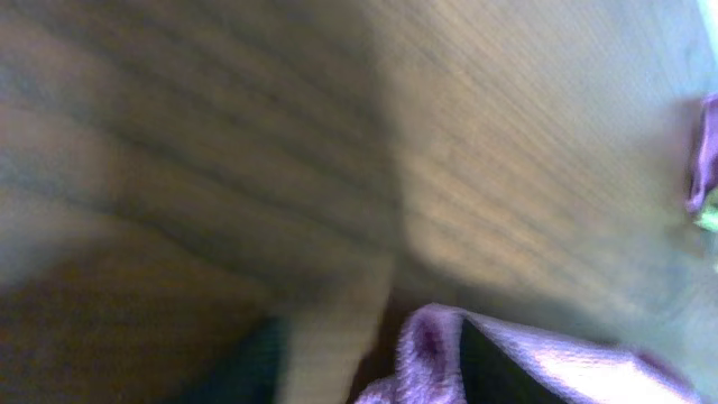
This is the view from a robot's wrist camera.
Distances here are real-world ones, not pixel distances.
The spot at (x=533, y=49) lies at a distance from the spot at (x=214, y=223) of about 163 mm.
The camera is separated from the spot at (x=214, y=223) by 86 mm.
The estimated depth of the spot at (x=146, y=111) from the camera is 76 mm.
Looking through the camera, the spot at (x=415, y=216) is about 128 mm away.
